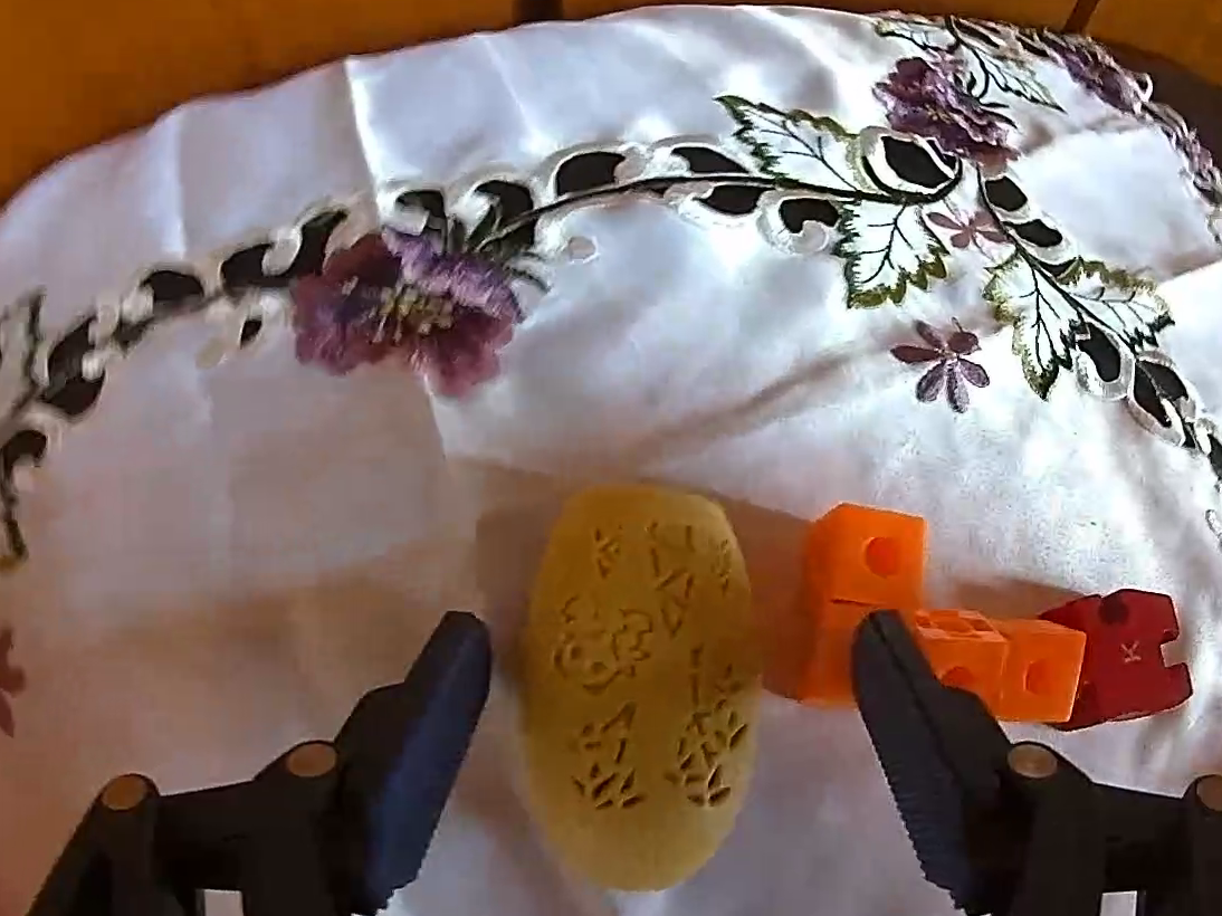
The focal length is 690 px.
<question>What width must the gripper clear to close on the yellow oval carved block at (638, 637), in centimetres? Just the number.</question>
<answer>4</answer>
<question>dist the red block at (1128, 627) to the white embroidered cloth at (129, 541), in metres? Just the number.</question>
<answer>0.24</answer>
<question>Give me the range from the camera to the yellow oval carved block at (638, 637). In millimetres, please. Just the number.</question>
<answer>112</answer>
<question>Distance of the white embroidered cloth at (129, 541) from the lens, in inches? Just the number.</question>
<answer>5</answer>
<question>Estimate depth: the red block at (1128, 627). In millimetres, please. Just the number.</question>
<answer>136</answer>
